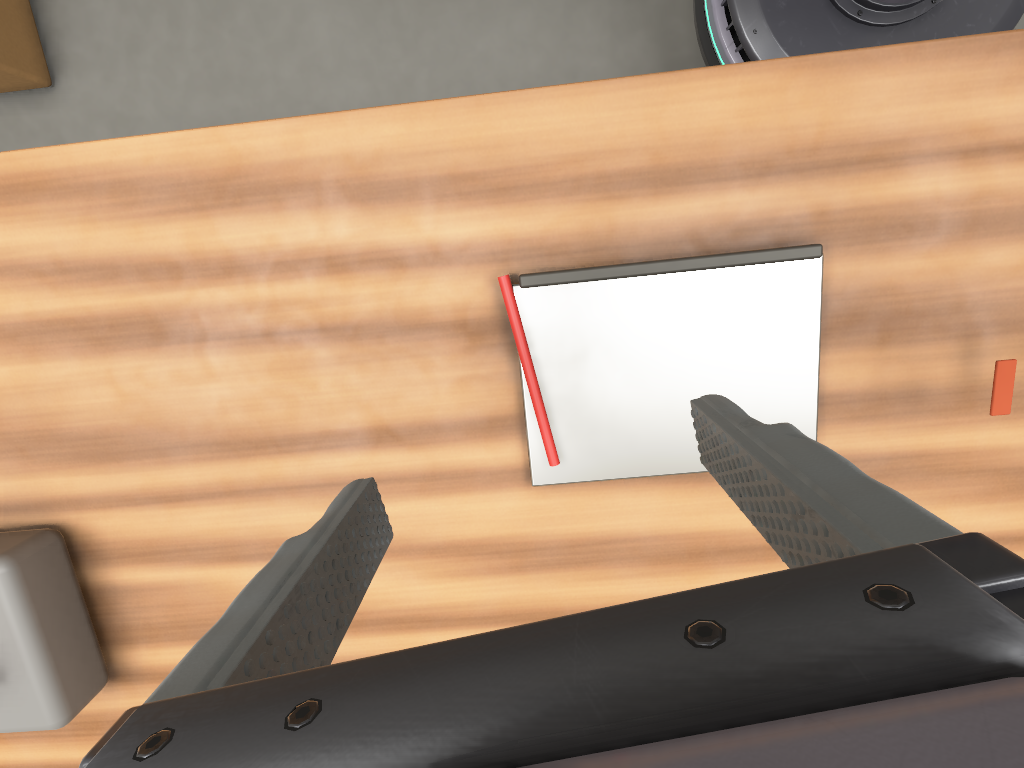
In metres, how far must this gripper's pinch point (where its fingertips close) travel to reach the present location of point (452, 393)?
0.16

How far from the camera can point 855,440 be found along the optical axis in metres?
0.34

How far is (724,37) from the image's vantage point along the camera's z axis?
2.436 ft

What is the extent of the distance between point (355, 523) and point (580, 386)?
0.618 ft

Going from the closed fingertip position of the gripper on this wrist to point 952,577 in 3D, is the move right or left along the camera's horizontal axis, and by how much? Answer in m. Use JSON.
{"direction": "right", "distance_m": 0.042}

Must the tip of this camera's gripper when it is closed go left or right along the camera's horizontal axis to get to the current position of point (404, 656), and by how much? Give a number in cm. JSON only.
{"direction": "left", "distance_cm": 2.3}

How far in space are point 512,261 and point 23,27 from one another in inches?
46.86

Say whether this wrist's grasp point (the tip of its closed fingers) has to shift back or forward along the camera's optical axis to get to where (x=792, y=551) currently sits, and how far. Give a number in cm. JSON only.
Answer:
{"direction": "back", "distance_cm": 6.8}

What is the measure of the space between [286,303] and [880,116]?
0.36 metres

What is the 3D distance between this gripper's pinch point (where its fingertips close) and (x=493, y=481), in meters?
0.17

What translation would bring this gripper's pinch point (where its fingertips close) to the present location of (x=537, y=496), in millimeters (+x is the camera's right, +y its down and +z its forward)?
(9, 45, 166)

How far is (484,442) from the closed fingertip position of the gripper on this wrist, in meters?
0.16

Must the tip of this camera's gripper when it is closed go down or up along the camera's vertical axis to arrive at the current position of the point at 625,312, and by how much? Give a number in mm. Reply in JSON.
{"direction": "up", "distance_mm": 72}

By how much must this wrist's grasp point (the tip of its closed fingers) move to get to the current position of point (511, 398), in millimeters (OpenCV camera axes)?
(-9, -21, 151)

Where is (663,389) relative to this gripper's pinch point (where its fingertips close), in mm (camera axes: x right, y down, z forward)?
(84, -27, 139)

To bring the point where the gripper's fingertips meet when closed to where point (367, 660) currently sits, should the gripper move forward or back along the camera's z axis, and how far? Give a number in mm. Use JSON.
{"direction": "back", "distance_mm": 110}

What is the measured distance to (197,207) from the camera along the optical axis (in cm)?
31.1

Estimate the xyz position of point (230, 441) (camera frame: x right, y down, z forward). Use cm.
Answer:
(-18.4, 3.8, 34.6)

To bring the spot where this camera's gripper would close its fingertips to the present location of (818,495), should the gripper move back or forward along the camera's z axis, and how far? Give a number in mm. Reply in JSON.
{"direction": "back", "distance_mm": 81}

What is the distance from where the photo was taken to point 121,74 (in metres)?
0.97
